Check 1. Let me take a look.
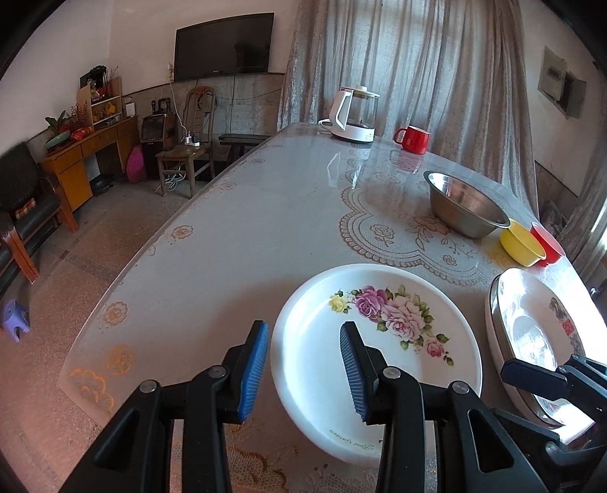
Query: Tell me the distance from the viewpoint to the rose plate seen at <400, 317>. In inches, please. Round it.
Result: 7
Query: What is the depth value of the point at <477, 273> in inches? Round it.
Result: 10
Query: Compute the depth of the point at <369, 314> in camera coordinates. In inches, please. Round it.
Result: 7
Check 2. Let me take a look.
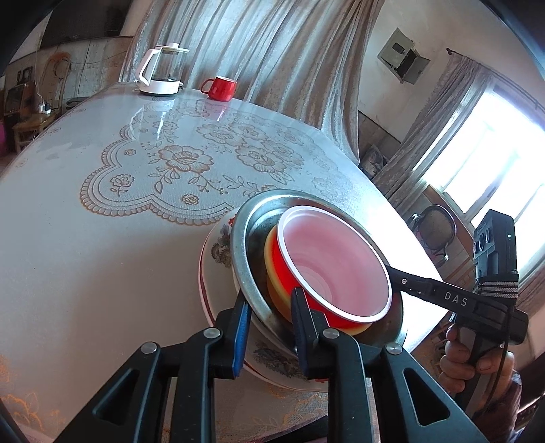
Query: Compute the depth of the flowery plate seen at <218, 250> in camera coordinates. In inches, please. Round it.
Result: 6
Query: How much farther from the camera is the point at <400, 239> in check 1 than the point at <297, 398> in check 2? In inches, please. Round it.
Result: 5
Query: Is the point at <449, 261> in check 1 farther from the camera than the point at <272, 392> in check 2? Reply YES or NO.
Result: YES
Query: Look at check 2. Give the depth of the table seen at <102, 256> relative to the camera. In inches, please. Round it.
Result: 6
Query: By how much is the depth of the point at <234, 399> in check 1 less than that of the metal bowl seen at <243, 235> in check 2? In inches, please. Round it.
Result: 3
